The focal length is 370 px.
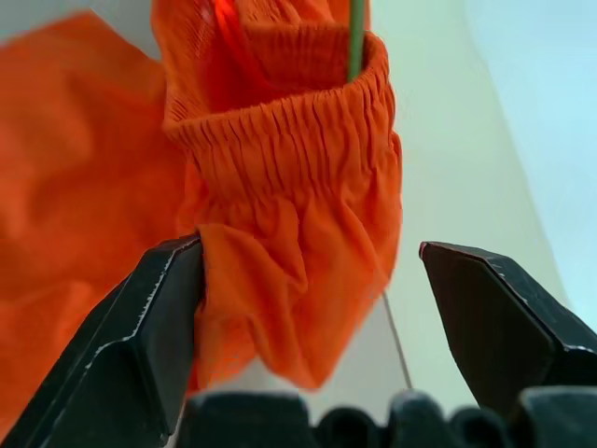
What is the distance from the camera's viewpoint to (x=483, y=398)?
74 millimetres

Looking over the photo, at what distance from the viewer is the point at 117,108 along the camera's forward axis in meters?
0.20

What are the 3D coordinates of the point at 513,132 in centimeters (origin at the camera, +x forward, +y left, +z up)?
(58.3, -35.2, 14.4)

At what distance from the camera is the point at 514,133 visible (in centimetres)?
58.3

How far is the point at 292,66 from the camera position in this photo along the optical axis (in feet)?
0.43

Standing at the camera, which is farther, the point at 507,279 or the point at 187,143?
the point at 187,143

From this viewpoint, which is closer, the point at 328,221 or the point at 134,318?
the point at 134,318

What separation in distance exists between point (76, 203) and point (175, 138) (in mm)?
100

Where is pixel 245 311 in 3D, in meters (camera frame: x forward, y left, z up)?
(0.090, 0.011, -0.022)

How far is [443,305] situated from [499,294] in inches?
0.95

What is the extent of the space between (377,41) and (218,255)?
0.07m

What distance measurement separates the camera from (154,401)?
0.213 feet

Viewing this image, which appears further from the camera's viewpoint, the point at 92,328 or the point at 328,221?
the point at 328,221

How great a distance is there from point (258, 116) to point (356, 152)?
3.0 centimetres

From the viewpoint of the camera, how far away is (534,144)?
563 millimetres

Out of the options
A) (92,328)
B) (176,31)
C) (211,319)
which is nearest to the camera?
(92,328)

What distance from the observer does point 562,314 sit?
2.45 inches

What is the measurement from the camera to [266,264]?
9.3 centimetres

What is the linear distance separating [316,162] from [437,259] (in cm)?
4.1

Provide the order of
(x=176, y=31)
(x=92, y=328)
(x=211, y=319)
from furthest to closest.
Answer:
(x=176, y=31) > (x=211, y=319) > (x=92, y=328)

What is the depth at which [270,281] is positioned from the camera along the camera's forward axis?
9.3cm

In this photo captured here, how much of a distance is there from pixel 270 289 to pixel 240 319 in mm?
10

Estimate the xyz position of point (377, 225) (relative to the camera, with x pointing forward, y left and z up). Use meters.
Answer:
(0.105, -0.024, -0.001)
